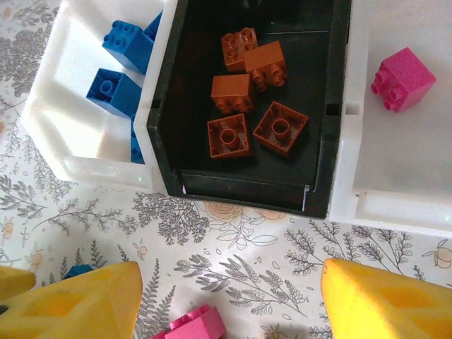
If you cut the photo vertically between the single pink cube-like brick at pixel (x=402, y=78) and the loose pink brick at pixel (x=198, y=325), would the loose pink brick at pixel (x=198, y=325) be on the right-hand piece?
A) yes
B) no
B
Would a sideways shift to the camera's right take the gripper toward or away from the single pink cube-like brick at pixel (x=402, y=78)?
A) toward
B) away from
A
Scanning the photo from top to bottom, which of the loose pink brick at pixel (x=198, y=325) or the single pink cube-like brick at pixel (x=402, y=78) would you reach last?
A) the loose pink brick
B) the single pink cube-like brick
A
